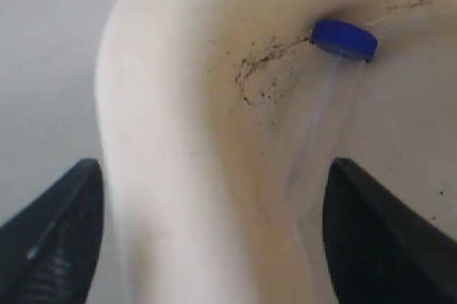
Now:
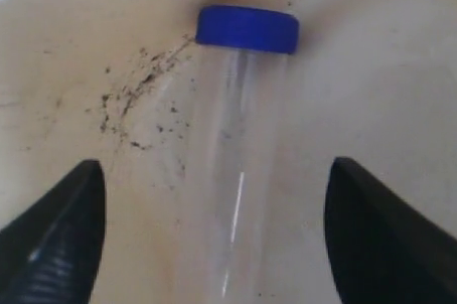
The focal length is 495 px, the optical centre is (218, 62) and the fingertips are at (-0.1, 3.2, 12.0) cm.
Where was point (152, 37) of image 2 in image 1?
[281, 32]
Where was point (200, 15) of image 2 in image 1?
[317, 24]
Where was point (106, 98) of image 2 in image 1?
[244, 61]
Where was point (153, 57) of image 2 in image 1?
[274, 45]
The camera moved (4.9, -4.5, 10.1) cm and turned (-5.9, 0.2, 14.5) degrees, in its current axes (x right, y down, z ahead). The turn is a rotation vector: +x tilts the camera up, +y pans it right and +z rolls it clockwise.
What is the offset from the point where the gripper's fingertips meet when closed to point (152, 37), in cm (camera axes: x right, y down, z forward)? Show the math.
Same point in image 1: (281, 32)
Lens distortion: small
Without the rotation = (281, 32) rotated by (5.9, -0.2, -14.5) degrees = (264, -34)
Parallax in x = 264 − 152 = 112 px
Pixels from centre = 264 − 218 = 46 px
Depth = (focal length × move right − pixels from centre × move ahead) / parallax = (495 × 4.9 − 46 × 10.1) / 112 = (2425.5 − 464.6) / 112 = 1960.9 / 112 = 17.5 cm
Right of the camera = (x − centre x) × depth / focal length = (152 − 218) × 17.5 / 495 = -2.3 cm
Down from the camera = (y − centre y) × depth / focal length = (37 − 62) × 17.5 / 495 = -0.9 cm
From the fingertips = (right, down, depth) − fingertips = (-2.3, -0.9, 17.5) − (-0.1, 3.2, 12.0) = (-2.2, -4.1, 5.5) cm
Would the fingertips close on that exact spot? no
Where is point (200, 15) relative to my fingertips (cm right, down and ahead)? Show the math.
Same point in image 1: (317, 24)
Lens distortion: small
Without the rotation = (317, 24) rotated by (5.9, -0.2, -14.5) degrees = (297, -51)
Parallax in x = 297 − 200 = 97 px
Pixels from centre = 297 − 218 = 79 px
Depth = (focal length × move right − pixels from centre × move ahead) / parallax = (495 × 4.9 − 79 × 10.1) / 97 = (2425.5 − 797.9) / 97 = 1627.6 / 97 = 16.8 cm
Right of the camera = (x − centre x) × depth / focal length = (200 − 218) × 16.8 / 495 = -0.6 cm
Down from the camera = (y − centre y) × depth / focal length = (15 − 62) × 16.8 / 495 = -1.6 cm
From the fingertips = (right, down, depth) − fingertips = (-0.6, -1.6, 16.8) − (-0.1, 3.2, 12.0) = (-0.5, -4.8, 4.8) cm
Would the fingertips close on that exact spot? no
